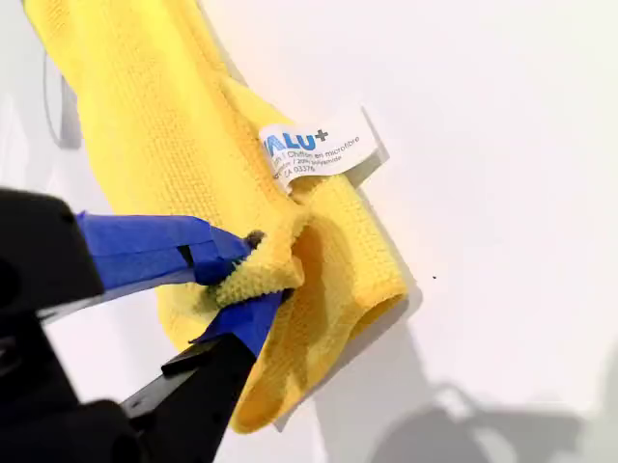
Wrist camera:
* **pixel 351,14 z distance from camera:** 13.2 cm.
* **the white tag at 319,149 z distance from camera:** 13.1 cm.
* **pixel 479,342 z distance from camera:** 12.0 cm.
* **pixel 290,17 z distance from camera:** 14.5 cm.
